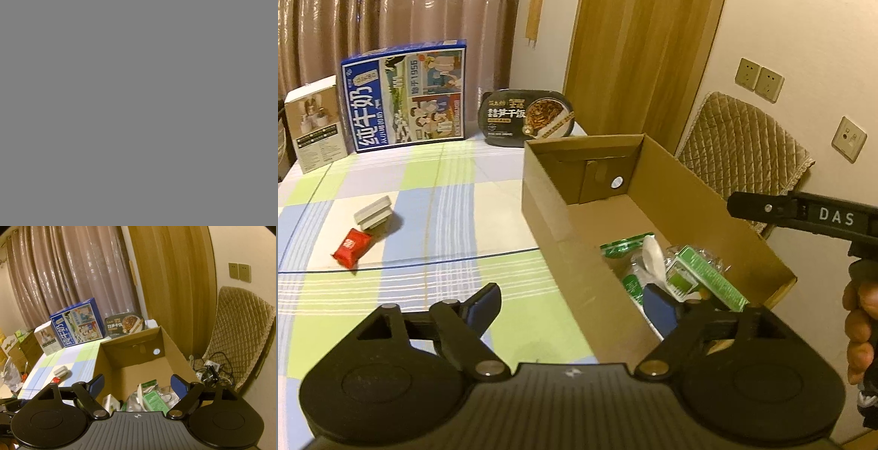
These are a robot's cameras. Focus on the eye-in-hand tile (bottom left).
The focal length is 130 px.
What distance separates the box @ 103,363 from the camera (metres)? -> 0.40
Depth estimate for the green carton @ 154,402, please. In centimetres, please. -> 24
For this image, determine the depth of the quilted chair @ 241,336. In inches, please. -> 19
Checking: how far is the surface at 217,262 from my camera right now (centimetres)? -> 57
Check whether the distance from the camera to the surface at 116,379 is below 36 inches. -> yes
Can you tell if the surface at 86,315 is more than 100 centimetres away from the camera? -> no
